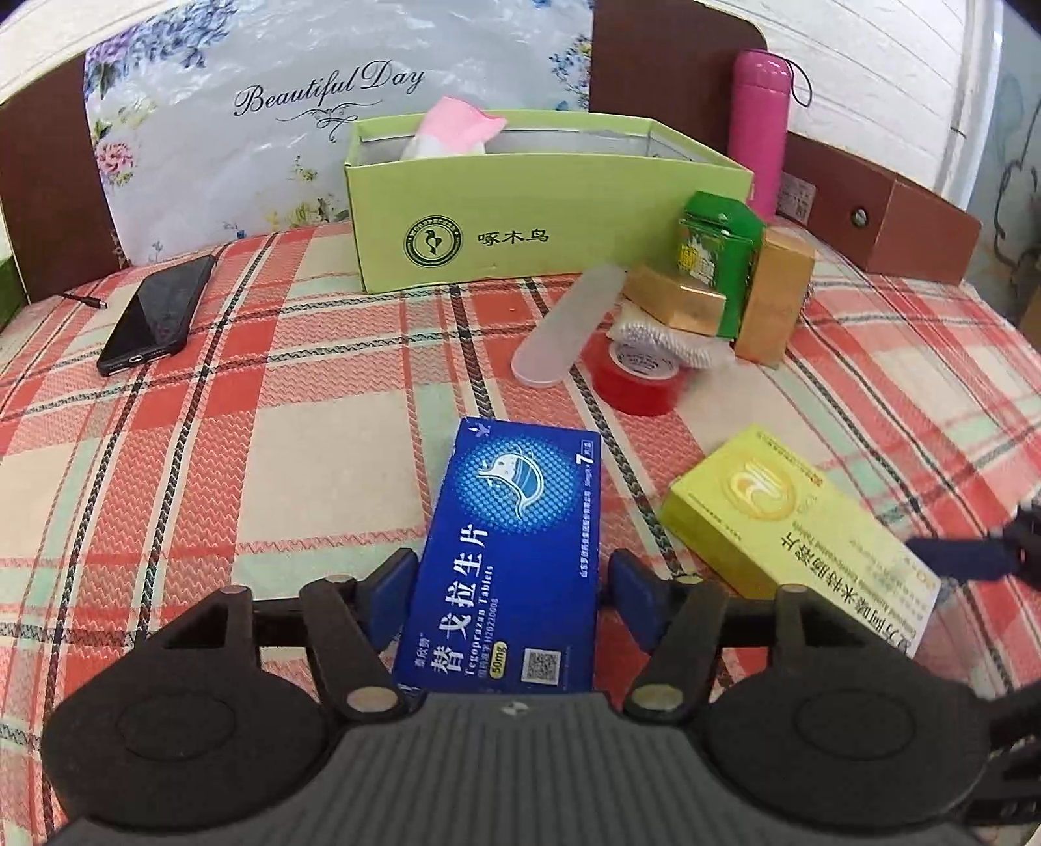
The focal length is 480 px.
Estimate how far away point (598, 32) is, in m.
0.322
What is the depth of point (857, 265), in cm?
38.5
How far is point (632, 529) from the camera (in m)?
0.178
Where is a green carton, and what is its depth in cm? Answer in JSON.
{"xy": [712, 258], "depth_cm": 24.2}
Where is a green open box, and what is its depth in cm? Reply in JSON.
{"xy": [546, 224], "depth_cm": 28.1}
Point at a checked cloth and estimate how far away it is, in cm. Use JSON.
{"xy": [273, 443], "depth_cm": 20.1}
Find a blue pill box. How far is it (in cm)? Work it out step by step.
Pixel: (513, 559)
Edges: (423, 550), (598, 571)
Span in pixels = √((598 - 423)² + (571 - 550)²) = 176 px
Actual span ≈ 5.2 cm
Depth = focal length · actual span / span in pixels = 480 · 5.2 / 176 = 14.2 cm
